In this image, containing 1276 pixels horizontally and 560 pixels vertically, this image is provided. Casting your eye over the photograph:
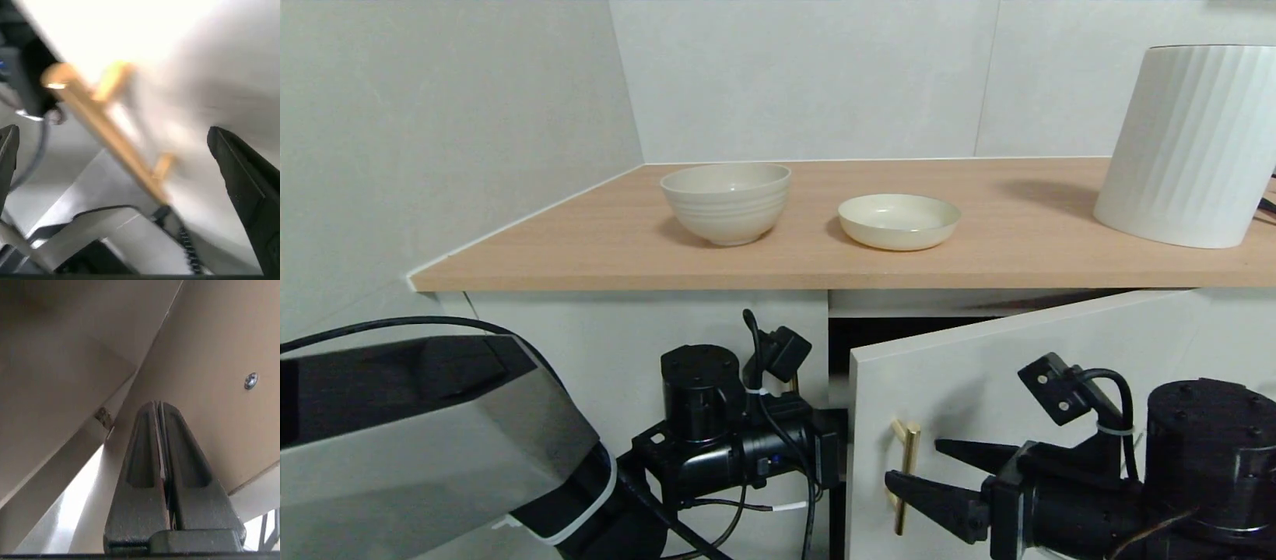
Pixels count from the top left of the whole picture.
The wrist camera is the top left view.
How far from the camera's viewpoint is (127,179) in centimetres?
85.5

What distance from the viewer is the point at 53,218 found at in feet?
2.931

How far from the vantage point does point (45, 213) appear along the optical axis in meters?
0.878

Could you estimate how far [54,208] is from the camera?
906 millimetres
